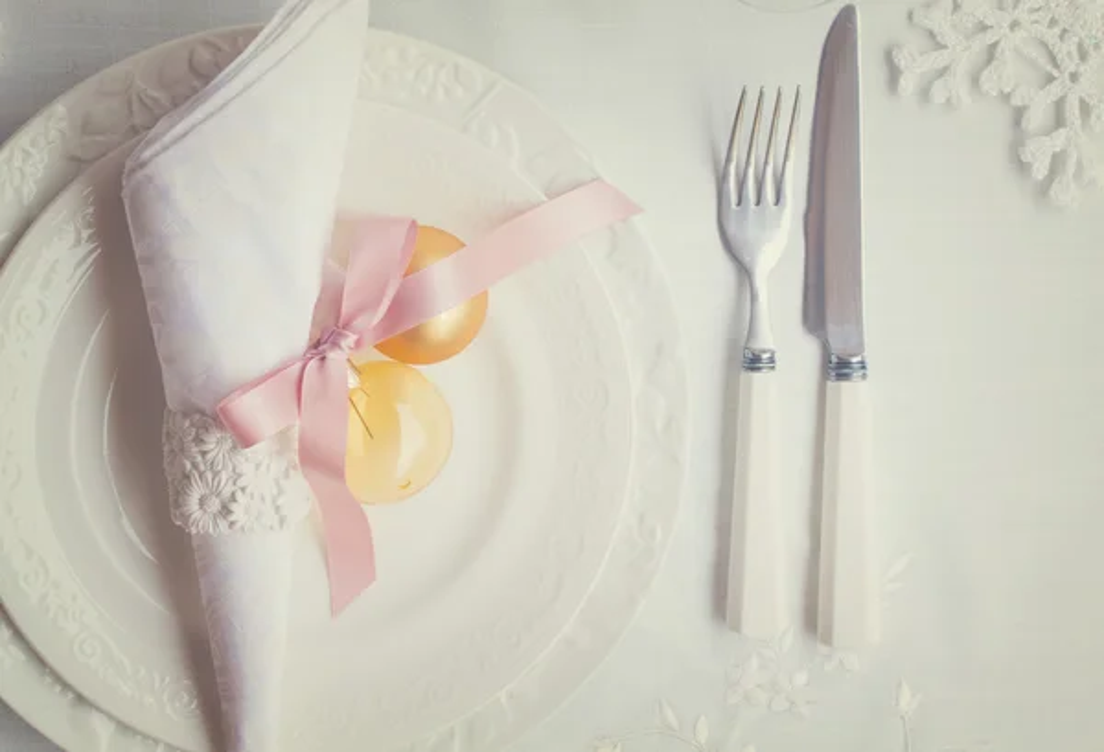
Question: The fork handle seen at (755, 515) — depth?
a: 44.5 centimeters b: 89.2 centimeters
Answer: a

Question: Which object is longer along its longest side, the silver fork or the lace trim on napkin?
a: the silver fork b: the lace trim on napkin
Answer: a

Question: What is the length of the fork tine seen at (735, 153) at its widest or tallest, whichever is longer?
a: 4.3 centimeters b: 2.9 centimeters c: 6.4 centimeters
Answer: a

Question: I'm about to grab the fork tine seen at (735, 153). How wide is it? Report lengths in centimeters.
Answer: 0.3 centimeters.

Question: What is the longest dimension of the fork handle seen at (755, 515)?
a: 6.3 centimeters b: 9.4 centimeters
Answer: b

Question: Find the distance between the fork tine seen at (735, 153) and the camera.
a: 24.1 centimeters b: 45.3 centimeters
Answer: b

